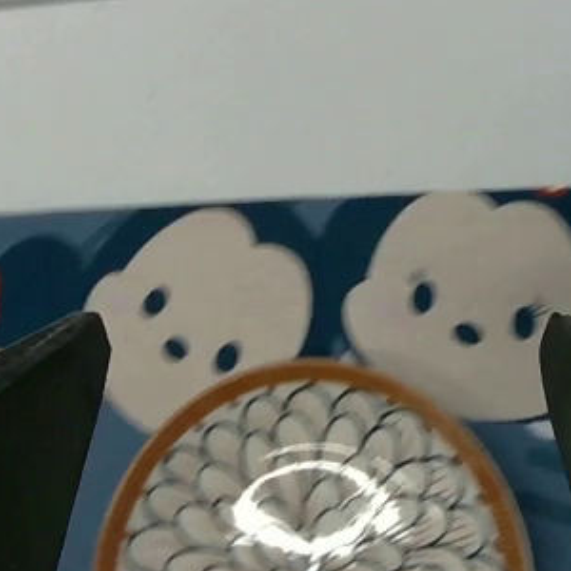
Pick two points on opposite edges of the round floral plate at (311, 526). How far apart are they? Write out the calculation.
True size ≈ 19.7 cm
Opposite edges: (107, 521), (520, 521)
Apparent size = 520 − 107 = 413 px
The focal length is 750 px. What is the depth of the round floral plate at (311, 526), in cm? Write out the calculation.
Depth = focal length × true size ÷ apparent size = 750 × 19.7 ÷ 413 = 35.8 cm
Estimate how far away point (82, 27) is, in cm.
55.6
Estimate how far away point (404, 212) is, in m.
0.444
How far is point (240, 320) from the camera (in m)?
0.435
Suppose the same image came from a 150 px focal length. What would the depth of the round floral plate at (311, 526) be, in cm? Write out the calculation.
Depth = focal length × true size ÷ apparent size = 150 × 19.7 ÷ 413 = 7.2 cm
